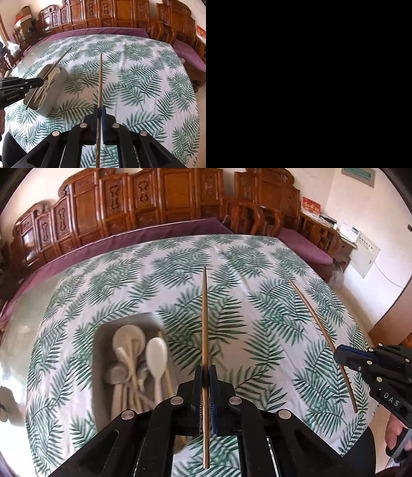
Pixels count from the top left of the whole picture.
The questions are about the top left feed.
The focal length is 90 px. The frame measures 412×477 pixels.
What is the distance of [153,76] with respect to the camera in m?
0.30

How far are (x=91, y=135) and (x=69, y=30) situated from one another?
5.245 feet

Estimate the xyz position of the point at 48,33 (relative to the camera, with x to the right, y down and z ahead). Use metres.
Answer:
(-1.086, -1.021, 1.327)

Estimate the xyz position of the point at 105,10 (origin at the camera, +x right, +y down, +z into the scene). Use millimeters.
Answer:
(52, -1014, 907)

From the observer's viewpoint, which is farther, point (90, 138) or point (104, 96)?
point (104, 96)

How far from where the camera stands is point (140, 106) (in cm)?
24.1

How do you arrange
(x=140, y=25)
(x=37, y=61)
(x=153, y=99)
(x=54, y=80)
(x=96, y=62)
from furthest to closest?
1. (x=140, y=25)
2. (x=37, y=61)
3. (x=96, y=62)
4. (x=54, y=80)
5. (x=153, y=99)

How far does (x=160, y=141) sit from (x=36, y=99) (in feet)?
1.49

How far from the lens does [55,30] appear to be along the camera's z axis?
125.9cm

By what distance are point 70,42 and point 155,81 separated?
59.9 centimetres

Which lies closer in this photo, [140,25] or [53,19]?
[140,25]

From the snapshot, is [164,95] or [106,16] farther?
[106,16]

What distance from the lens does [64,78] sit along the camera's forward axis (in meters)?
0.32

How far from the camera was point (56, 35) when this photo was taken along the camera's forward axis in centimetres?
121.0

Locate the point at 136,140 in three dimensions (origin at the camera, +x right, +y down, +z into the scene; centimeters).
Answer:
(3.1, 5.2, 6.5)

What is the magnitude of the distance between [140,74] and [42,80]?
0.32 m

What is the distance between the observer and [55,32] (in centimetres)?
128.3

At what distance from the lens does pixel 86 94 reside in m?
0.29

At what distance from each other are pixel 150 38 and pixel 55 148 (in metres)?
1.06

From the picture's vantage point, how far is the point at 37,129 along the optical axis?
0.699 feet

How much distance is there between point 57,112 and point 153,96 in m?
0.32

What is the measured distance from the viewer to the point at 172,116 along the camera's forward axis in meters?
0.20

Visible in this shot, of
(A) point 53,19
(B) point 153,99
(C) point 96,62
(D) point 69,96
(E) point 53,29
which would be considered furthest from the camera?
(E) point 53,29
